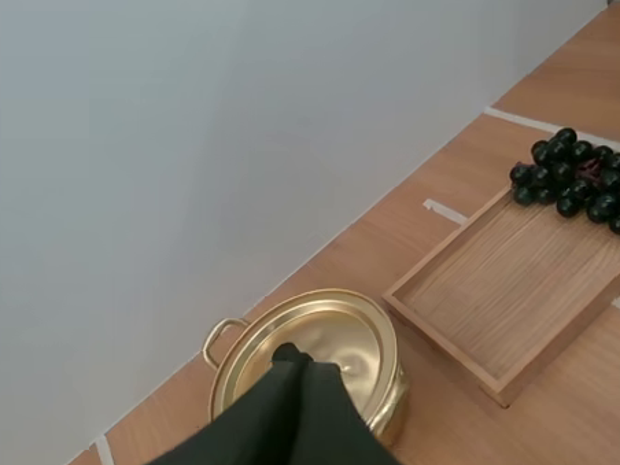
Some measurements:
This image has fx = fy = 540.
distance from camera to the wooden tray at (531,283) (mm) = 462
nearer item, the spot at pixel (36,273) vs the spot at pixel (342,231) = spot at pixel (36,273)
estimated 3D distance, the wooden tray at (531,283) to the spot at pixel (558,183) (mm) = 103
